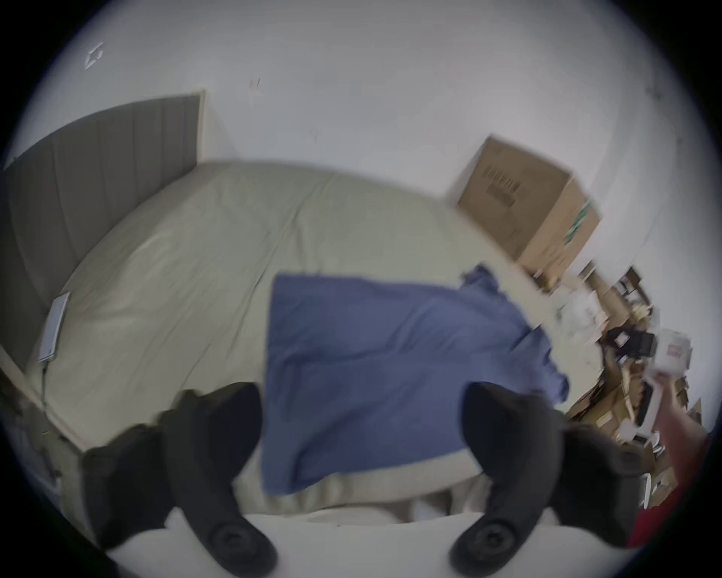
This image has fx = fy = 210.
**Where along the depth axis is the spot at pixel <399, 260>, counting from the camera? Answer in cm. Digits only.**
51.6

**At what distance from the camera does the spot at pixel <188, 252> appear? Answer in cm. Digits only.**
33.7

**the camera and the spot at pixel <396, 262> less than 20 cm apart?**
No.

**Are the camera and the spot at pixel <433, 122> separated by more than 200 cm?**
No.

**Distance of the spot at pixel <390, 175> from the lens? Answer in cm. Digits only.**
104.0

